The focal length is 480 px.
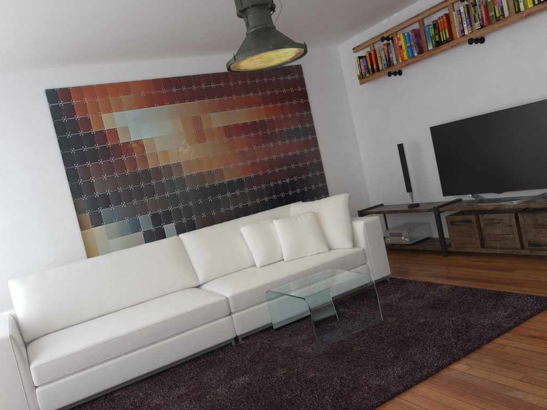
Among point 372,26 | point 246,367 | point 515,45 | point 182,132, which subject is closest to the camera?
point 246,367

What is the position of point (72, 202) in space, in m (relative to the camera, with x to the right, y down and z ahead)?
(-1.80, -0.02, 4.28)

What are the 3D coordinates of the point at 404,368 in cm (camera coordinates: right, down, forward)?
(69, 86, 251)

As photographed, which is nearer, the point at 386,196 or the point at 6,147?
the point at 6,147

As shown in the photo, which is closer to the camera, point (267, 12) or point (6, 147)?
point (267, 12)

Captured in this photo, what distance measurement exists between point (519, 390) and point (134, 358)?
2.22 meters

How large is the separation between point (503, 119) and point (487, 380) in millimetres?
2522

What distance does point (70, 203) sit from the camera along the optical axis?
427cm

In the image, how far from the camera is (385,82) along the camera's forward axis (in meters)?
5.31

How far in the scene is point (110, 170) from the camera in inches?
175

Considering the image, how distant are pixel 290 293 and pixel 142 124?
2.41 m

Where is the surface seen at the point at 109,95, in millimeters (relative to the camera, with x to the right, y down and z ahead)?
(-1535, -1026, 4469)

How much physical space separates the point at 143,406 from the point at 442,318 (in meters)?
1.92

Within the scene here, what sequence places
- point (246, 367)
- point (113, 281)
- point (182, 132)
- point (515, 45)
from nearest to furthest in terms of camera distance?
1. point (246, 367)
2. point (113, 281)
3. point (515, 45)
4. point (182, 132)

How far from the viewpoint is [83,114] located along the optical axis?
14.3 ft

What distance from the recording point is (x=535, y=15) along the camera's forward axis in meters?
3.79

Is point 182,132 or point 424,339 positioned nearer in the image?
point 424,339

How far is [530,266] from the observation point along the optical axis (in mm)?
3785

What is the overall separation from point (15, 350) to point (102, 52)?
256 cm

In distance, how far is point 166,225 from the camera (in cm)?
468

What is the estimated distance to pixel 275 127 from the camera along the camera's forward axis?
5339 mm

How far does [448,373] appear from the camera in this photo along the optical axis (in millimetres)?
2404

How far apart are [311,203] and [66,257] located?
7.40ft
